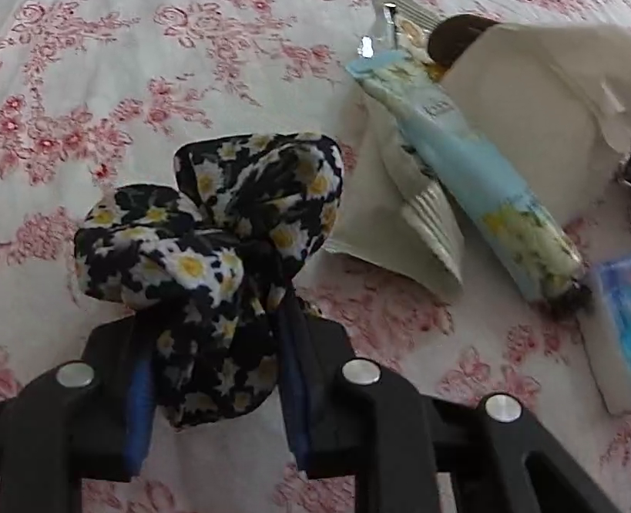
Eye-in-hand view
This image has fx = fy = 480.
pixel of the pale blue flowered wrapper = 476,185
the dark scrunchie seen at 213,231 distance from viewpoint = 9.8 centimetres
